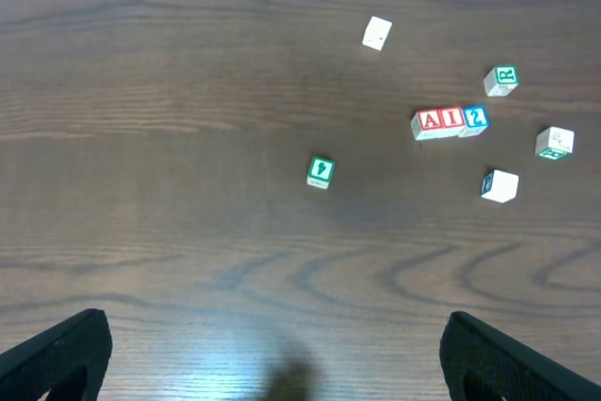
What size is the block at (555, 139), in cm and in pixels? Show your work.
Physical size ≈ 4.0 cm
Edge pixels: (552, 158), (557, 127)
Size in pixels = √((557 − 552)² + (158 − 127)²) = 31 px
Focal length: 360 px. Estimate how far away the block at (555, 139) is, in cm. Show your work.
Distance from the camera = focal length × physical size / size in pixels = 360 × 4.0 / 31 = 46.5 cm
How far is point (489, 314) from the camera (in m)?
0.443
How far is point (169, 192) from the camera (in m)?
0.508
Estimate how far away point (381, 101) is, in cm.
52.7
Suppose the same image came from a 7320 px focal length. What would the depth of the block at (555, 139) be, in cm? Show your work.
Distance from the camera = focal length × physical size / size in pixels = 7320 × 4.0 / 31 = 944.5 cm
